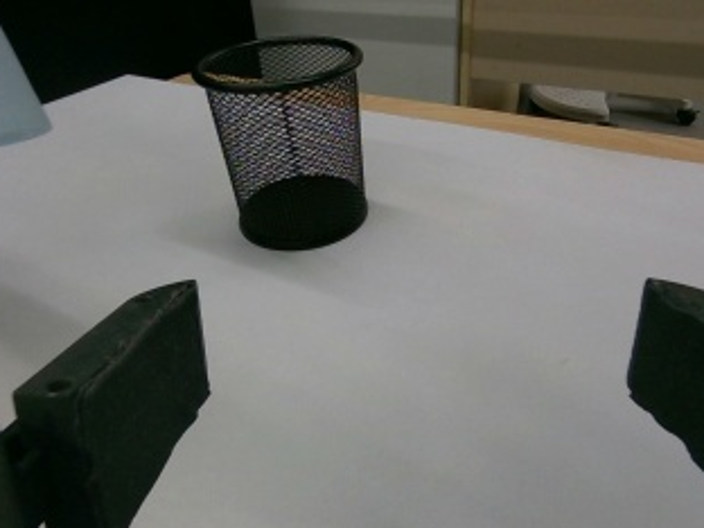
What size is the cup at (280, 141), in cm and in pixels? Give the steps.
True size ≈ 12.6 cm
Endpoints: (277, 39), (284, 249)
Size in the image = √((284 - 277)² + (249 - 39)²) = 210 px
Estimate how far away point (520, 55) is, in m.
1.373
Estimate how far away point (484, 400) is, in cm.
19.9
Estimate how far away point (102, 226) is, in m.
0.326
